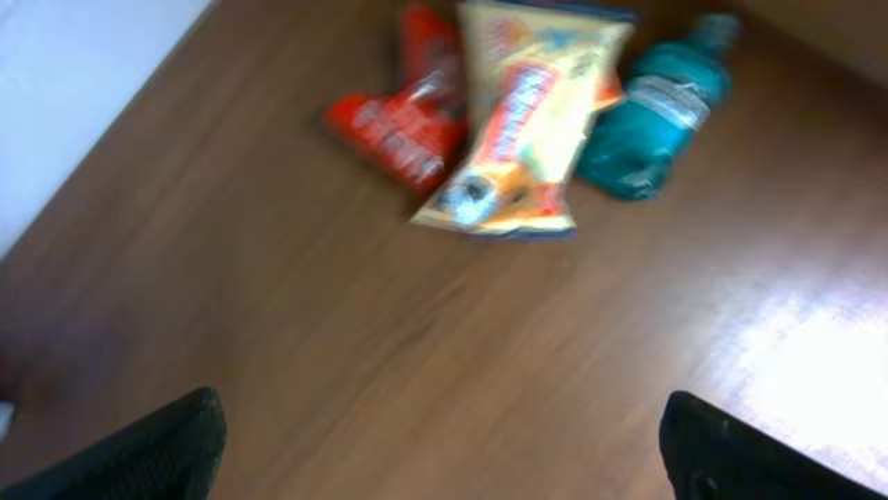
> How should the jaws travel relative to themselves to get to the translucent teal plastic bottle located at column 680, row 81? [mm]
Right 205 millimetres; up 42 millimetres; forward 340 millimetres
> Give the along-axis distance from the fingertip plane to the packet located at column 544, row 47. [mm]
339 millimetres
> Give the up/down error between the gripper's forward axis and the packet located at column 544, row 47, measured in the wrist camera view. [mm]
Up 68 millimetres
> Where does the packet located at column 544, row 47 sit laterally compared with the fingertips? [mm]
Right 85 millimetres
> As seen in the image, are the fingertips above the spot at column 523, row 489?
Yes
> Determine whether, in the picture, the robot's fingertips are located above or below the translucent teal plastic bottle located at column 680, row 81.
Below
